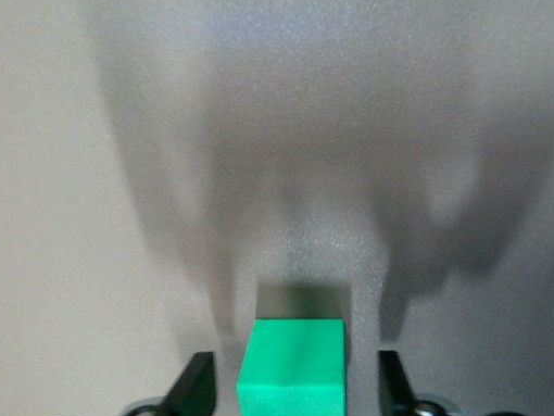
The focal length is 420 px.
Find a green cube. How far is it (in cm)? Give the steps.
Location: (291, 383)
Endpoints: (237, 389), (344, 389)
Span in the image = 344 − 237 = 107 px
True span ≈ 3.4 cm
Distance from the camera = focal length × true span ÷ span in the image = 420 × 3.4 ÷ 107 = 13.3 cm
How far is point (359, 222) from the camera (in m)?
0.150
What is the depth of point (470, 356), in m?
0.170
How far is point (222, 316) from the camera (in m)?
0.169
